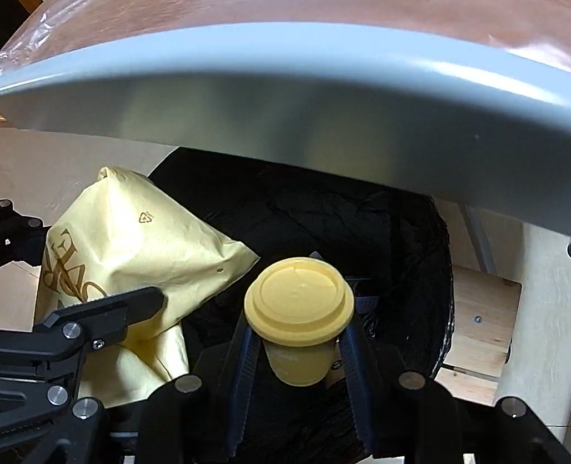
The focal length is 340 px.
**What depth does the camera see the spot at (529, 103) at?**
1.6 in

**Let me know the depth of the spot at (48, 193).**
48.1 in

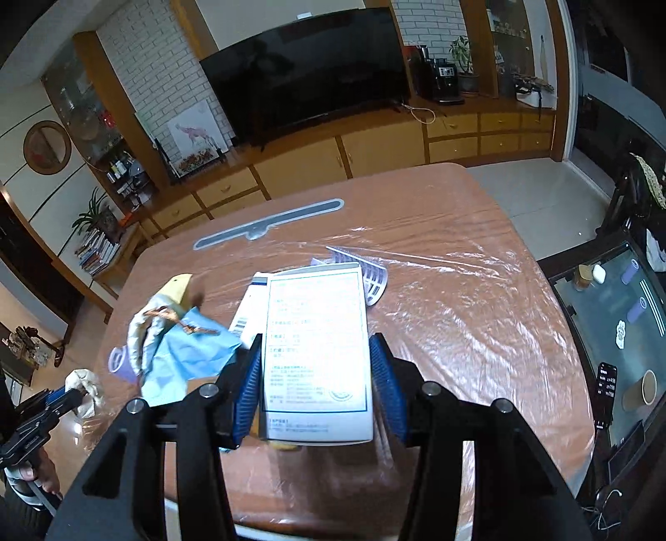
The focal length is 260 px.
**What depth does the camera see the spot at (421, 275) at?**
9.8 in

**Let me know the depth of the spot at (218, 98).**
47.5 in

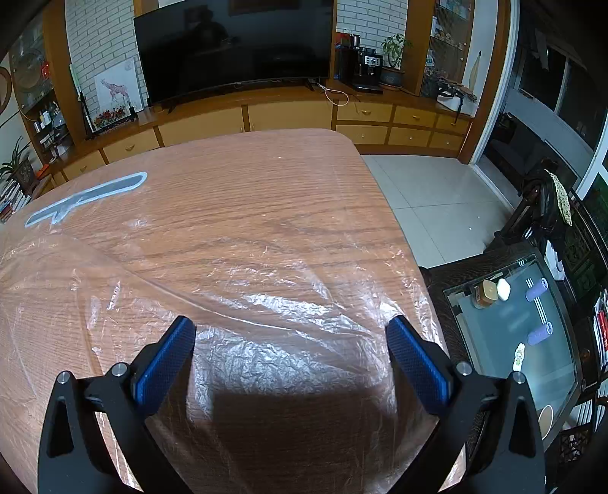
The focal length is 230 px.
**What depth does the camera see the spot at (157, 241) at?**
5.7 in

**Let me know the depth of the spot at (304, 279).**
5.1 in

